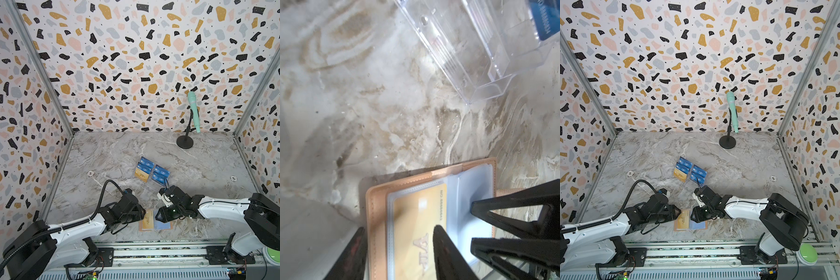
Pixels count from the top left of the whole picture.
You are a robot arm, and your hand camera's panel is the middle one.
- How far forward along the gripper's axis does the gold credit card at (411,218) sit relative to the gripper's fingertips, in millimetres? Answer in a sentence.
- The axial distance from the jaws to the gold credit card at (411,218) is 24 millimetres.
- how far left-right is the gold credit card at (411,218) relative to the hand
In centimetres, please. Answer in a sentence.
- Measured sideways from the fingers, the position of the gold credit card at (411,218) is 1.0 centimetres right.
